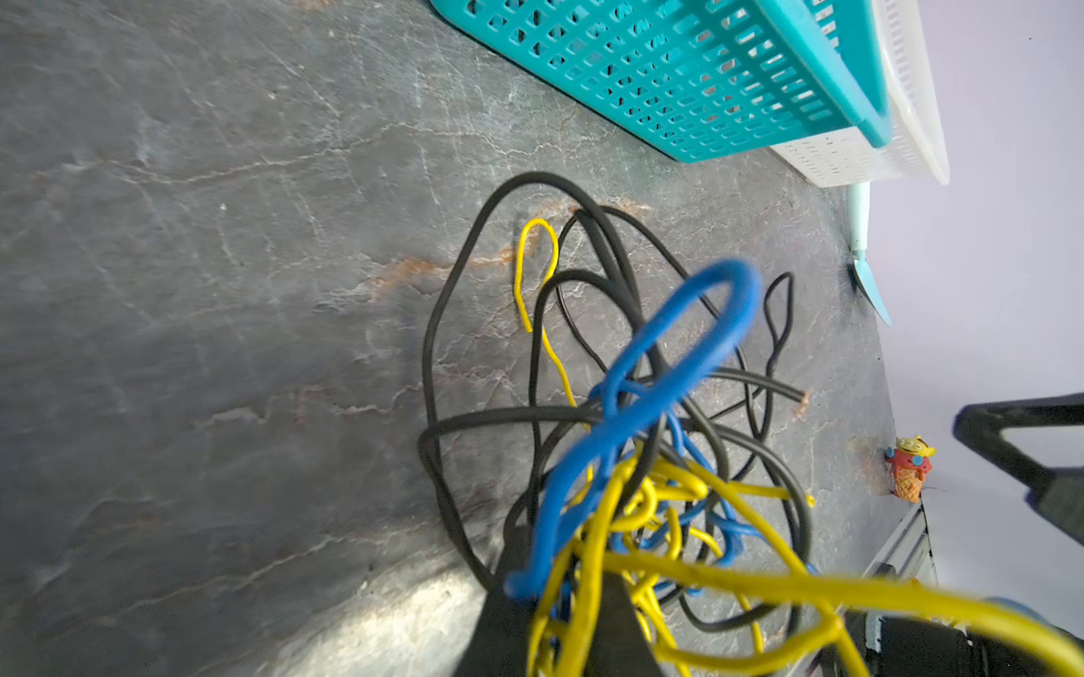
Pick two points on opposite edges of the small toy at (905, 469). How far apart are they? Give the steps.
Real span ≈ 7.4 cm
Endpoints: (896, 495), (919, 435)
Span in the image = sqrt((919 - 896)^2 + (495 - 435)^2) = 64 px
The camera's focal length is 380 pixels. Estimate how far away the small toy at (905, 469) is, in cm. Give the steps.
Depth = focal length * real span / span in the image = 380 * 7.4 / 64 = 43.9 cm
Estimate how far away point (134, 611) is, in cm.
9.1
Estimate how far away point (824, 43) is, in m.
0.140
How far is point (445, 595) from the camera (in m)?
0.134
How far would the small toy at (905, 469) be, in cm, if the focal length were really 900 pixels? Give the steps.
Depth = focal length * real span / span in the image = 900 * 7.4 / 64 = 104.1 cm
